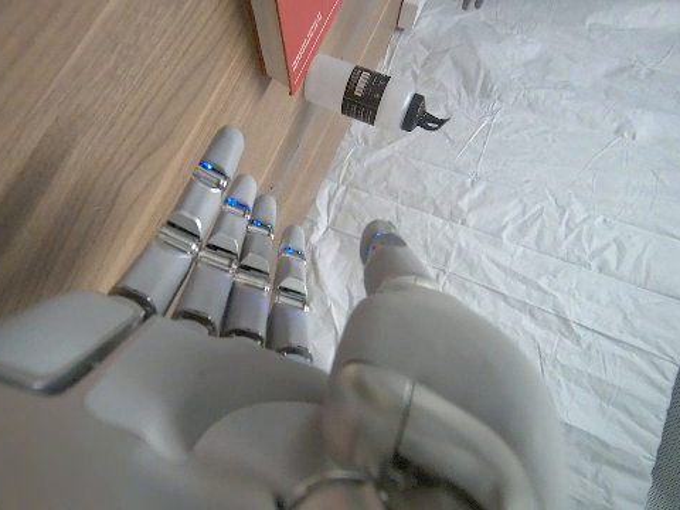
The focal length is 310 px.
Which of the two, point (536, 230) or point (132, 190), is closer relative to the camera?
point (132, 190)

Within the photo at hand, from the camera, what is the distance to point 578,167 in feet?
2.77

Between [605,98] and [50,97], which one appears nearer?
[50,97]

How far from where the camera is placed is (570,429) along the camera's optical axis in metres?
0.71

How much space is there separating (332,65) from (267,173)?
0.16 meters

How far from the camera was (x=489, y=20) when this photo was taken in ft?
3.09

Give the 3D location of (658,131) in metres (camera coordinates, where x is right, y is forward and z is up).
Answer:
(0.727, 0.871, 0.266)

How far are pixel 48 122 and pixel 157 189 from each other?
0.10 meters

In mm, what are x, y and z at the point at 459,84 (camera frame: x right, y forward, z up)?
(301, 893, 412)

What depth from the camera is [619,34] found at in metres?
0.93

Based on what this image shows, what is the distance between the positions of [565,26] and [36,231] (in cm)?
120.8

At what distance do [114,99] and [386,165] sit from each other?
2.339ft

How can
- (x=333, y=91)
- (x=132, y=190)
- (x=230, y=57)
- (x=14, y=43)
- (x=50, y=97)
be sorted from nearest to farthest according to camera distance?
(x=14, y=43) < (x=50, y=97) < (x=132, y=190) < (x=230, y=57) < (x=333, y=91)

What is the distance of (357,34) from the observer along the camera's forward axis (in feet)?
1.99

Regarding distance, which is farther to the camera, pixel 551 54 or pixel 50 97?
pixel 551 54

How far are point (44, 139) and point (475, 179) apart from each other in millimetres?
840

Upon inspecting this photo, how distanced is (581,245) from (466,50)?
1.771 feet

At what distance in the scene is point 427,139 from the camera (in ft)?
2.79

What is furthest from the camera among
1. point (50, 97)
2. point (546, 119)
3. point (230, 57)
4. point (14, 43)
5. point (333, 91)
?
point (546, 119)

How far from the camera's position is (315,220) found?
0.79 m

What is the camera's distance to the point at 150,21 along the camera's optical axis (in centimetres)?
17.9

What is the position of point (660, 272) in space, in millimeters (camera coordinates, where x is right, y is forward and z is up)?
(673, 793, -36)

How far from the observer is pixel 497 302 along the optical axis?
29.94 inches
